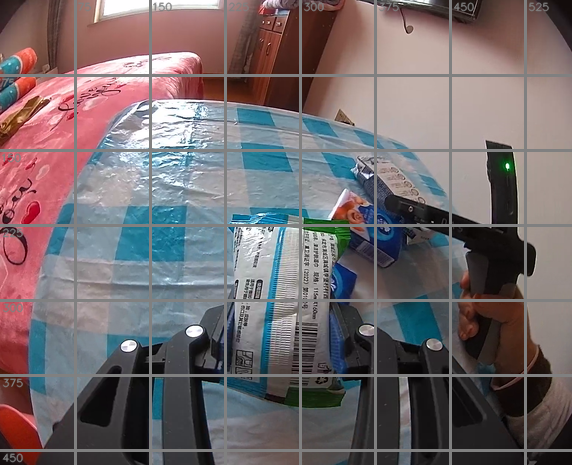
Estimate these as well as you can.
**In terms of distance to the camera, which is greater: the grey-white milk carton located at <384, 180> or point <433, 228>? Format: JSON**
{"answer": "grey-white milk carton located at <384, 180>"}

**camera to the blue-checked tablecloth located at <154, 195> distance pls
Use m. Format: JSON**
{"answer_m": 0.18}

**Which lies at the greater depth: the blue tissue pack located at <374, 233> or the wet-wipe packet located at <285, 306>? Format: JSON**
{"answer": "blue tissue pack"}

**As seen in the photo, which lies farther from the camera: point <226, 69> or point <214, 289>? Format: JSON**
{"answer": "point <226, 69>"}

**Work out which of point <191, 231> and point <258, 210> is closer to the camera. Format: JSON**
{"answer": "point <191, 231>"}

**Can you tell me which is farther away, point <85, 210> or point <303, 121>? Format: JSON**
{"answer": "point <303, 121>"}

